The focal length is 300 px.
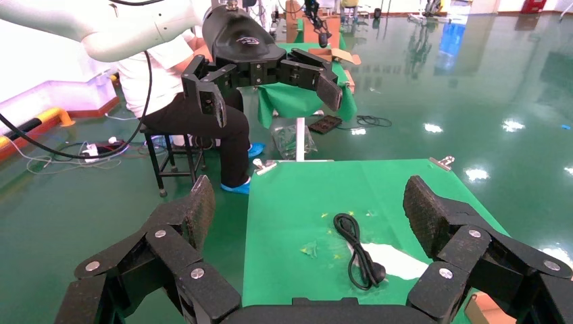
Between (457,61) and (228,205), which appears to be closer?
(228,205)

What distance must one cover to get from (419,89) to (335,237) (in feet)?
9.560

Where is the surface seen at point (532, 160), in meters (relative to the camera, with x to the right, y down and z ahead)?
(1.709, -0.035, 2.046)

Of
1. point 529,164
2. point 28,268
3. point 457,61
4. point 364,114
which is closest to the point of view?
point 28,268

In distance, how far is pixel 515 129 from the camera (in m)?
2.399

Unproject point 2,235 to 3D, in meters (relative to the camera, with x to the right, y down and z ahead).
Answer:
(-1.613, 0.395, 1.649)

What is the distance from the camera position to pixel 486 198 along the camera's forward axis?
1.738 m

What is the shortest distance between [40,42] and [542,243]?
3723mm

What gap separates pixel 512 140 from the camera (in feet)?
7.410

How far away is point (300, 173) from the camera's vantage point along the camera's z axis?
0.889m

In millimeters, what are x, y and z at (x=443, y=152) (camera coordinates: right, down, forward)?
(1133, -96, 2143)

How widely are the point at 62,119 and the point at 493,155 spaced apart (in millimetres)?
3563

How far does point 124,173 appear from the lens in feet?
6.968

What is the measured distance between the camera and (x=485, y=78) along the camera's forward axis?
10.990ft

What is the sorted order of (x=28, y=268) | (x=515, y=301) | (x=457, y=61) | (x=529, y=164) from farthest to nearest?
(x=457, y=61) > (x=529, y=164) > (x=28, y=268) > (x=515, y=301)

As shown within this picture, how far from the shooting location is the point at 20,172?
2.153 m

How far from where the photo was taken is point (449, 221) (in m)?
0.106

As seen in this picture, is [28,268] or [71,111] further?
[71,111]

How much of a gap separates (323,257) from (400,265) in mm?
160

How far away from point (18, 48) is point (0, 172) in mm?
954

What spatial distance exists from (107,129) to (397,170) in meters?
2.602

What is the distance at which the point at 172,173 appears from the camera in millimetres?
1962
